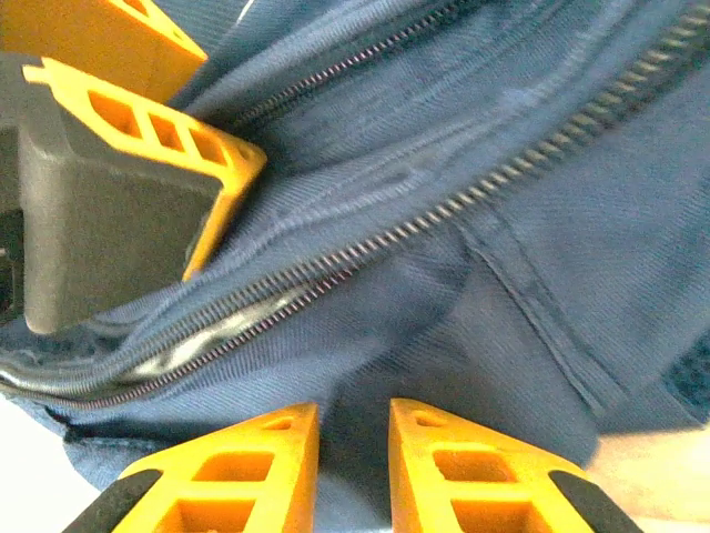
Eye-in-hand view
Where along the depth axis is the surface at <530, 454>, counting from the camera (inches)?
2.7 inches

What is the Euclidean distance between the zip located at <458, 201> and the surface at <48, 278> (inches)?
3.2 inches

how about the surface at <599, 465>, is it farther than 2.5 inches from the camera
yes

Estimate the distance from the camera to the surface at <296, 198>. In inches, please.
4.1 inches

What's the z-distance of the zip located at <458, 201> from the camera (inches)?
3.6 inches

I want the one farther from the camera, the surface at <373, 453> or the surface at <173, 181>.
the surface at <373, 453>

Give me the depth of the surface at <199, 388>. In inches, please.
4.7 inches

